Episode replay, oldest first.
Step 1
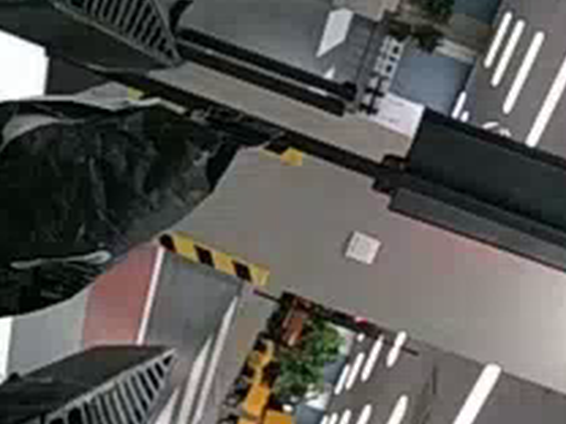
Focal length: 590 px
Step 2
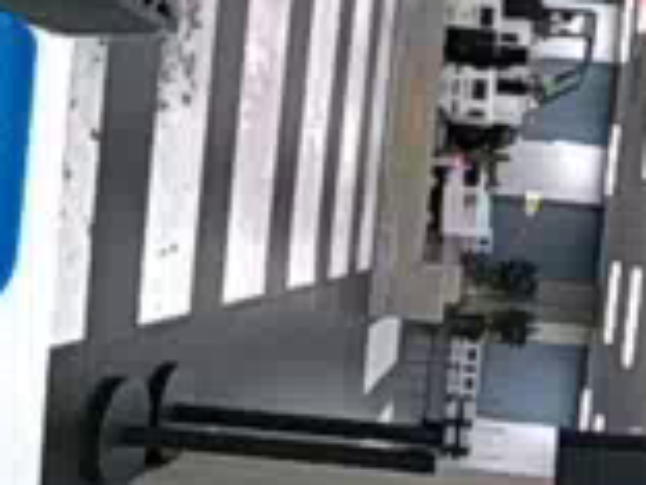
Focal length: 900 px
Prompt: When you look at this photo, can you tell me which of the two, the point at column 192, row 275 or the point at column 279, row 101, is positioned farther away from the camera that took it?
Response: the point at column 279, row 101

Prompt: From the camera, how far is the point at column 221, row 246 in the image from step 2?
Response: 3.13 m

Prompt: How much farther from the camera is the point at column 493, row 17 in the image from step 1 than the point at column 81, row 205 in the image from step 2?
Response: 6.71 m

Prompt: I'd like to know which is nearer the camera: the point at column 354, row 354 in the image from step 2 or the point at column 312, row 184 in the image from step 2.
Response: the point at column 312, row 184 in the image from step 2

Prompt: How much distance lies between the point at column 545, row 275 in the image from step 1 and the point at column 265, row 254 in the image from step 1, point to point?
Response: 1.19 m

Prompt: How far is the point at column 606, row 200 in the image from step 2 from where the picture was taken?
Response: 9.61 m

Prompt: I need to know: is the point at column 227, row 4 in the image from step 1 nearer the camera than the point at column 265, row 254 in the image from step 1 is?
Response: nope

